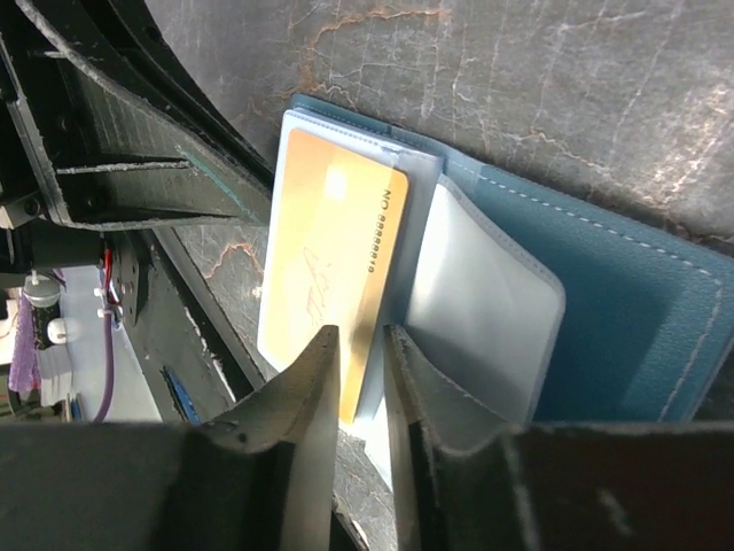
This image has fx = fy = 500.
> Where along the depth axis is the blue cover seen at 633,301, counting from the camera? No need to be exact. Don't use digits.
Four inches
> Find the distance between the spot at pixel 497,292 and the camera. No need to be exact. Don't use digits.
Five inches
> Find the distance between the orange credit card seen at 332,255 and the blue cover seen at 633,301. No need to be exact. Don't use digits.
Three inches
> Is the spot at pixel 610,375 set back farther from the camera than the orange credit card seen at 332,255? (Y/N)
N
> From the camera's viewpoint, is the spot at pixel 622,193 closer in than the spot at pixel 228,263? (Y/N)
Y
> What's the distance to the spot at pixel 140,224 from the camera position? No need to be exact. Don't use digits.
Seven inches
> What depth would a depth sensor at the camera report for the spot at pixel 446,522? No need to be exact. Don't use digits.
Two inches
